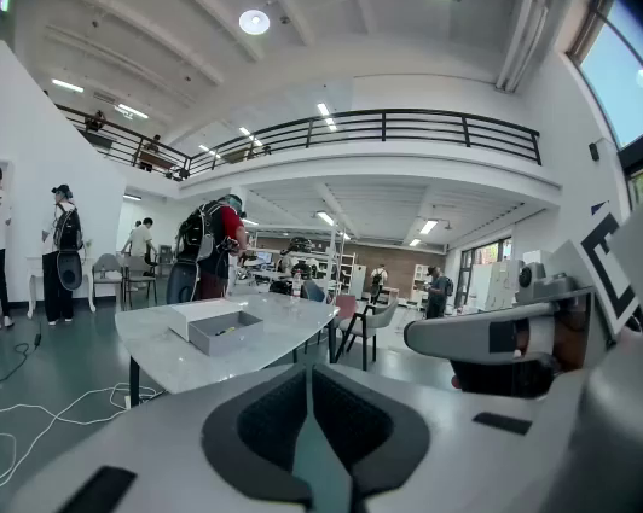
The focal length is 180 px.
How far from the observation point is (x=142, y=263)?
2374 mm

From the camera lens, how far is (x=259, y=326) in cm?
58.9

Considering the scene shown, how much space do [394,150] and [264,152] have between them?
96.82 inches

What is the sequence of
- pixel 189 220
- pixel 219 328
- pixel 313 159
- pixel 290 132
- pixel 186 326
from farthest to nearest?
pixel 290 132
pixel 313 159
pixel 189 220
pixel 219 328
pixel 186 326

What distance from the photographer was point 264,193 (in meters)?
4.458

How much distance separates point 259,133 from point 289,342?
169.86 inches

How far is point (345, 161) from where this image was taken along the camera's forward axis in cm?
257.3

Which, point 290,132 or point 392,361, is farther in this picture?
point 290,132

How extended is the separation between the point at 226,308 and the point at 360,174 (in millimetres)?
2489

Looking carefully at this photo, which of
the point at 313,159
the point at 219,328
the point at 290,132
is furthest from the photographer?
the point at 290,132

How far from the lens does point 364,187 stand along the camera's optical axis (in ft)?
11.806

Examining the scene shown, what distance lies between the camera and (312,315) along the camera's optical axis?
97.9cm

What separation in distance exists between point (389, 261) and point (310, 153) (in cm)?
445.6

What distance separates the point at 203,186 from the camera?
3733mm

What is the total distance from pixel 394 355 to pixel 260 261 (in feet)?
8.877

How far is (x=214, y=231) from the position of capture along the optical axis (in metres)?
1.418

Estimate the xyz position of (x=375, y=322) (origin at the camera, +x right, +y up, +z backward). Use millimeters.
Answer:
(511, -613, -1609)

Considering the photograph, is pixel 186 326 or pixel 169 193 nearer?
pixel 186 326

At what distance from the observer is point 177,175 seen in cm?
433.3

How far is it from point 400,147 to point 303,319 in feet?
8.355

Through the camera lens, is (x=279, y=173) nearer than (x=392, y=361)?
No

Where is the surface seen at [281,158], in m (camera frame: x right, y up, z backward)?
(-0.653, 1.661, -2.873)

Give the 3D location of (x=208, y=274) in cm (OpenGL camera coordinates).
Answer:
(-97.5, -14.1, -140.1)
